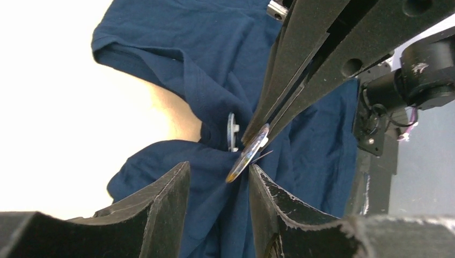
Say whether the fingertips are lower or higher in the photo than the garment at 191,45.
lower
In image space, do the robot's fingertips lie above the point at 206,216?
yes
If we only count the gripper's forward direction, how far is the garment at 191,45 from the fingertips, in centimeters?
21.3 cm
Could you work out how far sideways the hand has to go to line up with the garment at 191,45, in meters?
left 0.045 m
